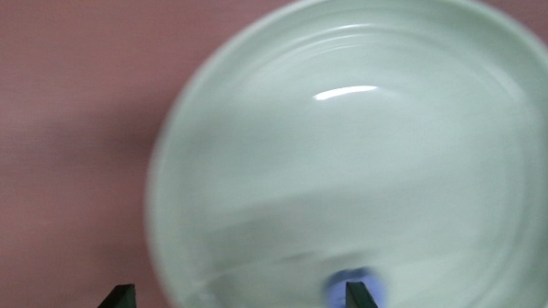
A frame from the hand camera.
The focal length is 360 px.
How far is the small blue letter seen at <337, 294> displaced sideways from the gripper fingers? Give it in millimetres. Right by 50 mm
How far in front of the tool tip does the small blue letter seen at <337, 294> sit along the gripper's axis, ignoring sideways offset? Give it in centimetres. About 2.2 cm
